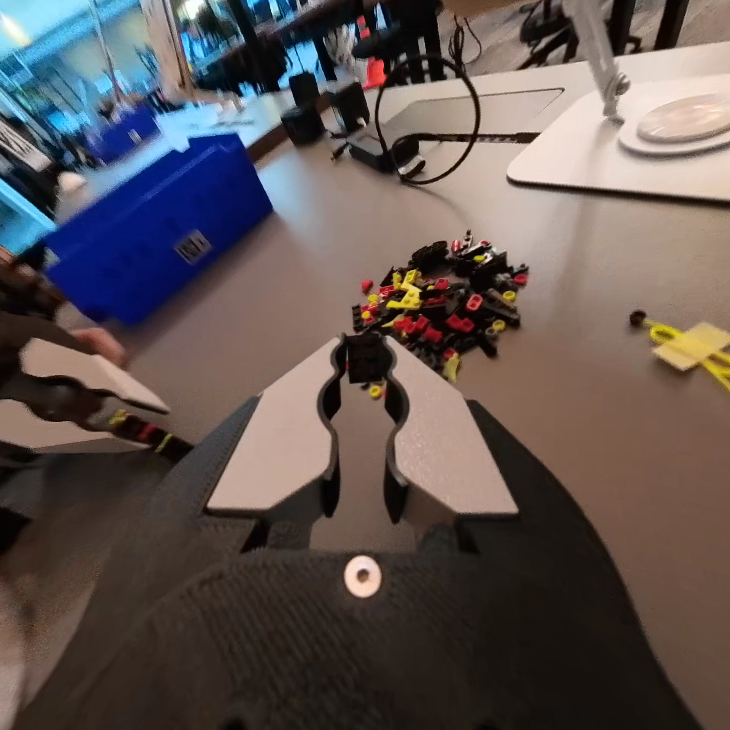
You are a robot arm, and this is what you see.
### Depth estimate for pixel x=399, y=494, please.
~2.9 inches

### Find the depth of pixel x=555, y=2.
~89.2 inches

### For this image, determine the depth of pixel x=648, y=344.
~6.6 inches

### Depth check: is pixel x=692, y=472 in front of pixel x=613, y=148 from the camera's point of view?
yes

### What's the depth of pixel x=523, y=152 in this frame?
~12.1 inches

